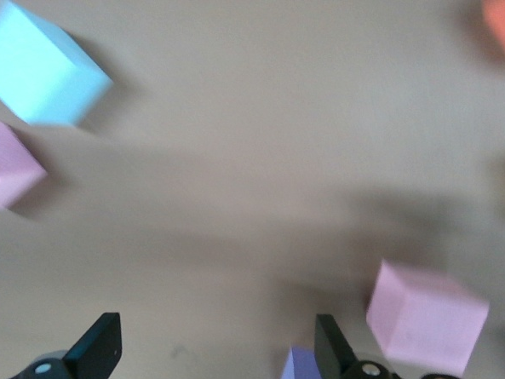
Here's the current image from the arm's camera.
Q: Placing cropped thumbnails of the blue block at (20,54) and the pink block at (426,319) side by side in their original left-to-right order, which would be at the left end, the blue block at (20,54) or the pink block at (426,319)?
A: The blue block
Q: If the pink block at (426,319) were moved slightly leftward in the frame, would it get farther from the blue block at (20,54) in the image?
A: No
